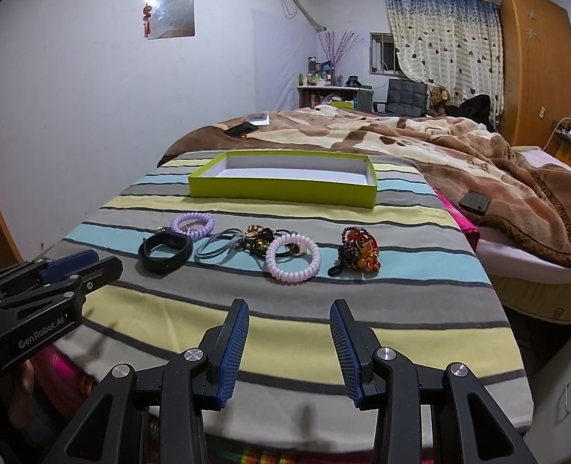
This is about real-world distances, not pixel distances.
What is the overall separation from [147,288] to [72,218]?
5.069 feet

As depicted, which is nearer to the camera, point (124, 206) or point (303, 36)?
point (124, 206)

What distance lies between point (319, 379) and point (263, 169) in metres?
0.40

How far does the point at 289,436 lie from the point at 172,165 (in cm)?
58.7

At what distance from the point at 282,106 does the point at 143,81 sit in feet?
4.97

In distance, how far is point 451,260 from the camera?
223 mm

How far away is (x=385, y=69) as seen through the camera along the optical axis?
2230 millimetres

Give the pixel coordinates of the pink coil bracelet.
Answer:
(293, 257)

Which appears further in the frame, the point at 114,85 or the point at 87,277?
the point at 114,85

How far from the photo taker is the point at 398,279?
207mm

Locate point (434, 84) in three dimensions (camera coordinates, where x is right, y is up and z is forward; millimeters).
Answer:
(1510, 1534, 1902)

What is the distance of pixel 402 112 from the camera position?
211.4 centimetres

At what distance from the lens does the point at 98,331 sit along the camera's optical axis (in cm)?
15.8

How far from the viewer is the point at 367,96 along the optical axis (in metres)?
2.32

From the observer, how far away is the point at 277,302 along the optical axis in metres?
0.19

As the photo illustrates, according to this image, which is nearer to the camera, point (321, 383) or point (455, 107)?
point (321, 383)

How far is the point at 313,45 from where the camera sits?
2408mm

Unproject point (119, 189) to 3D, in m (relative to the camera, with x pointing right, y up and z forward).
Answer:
(-1.102, 0.296, 1.381)
